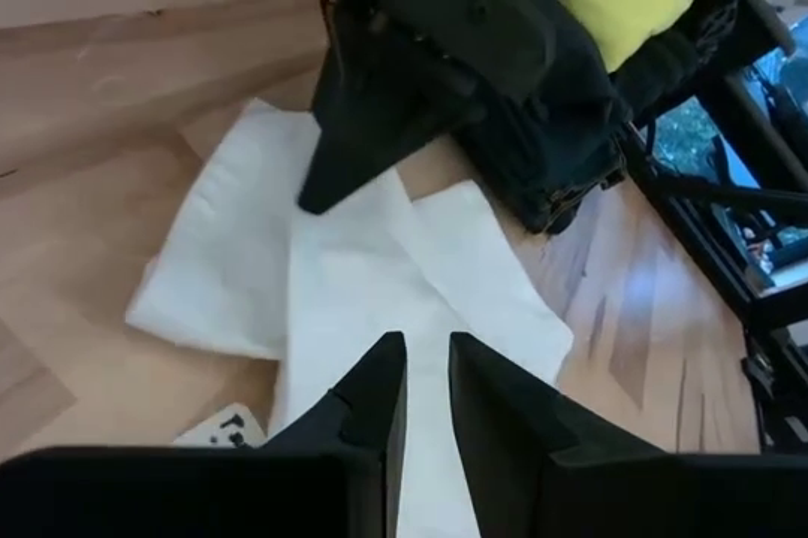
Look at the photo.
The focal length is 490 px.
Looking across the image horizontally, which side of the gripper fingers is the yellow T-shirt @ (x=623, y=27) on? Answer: right
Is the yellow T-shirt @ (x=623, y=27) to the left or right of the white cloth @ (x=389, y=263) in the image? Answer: right
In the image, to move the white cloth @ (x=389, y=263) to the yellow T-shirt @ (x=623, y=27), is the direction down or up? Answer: up
